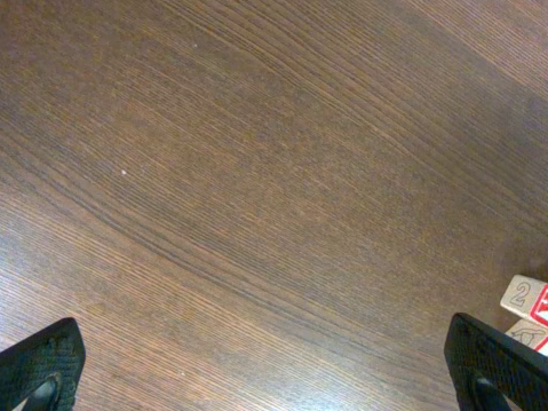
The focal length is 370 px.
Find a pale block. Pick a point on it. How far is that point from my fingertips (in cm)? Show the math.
Where the fingertips would meet: pixel (263, 337), depth ~ 9.5 cm
Pale block: pixel (532, 300), depth ~ 28.8 cm
Ahead = object depth - fingertip depth = 28.8 - 9.5 = 19.3 cm
Right of the fingertips ~ 20.9 cm
Down from the fingertips ~ 4.0 cm
Straight-line distance = sqrt(ahead**2 + right**2 + down**2) = sqrt(19.3**2 + 20.9**2 + 4.0**2) = 28.7 cm
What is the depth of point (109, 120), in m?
0.269
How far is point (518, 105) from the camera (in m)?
0.311
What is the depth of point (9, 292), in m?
0.264
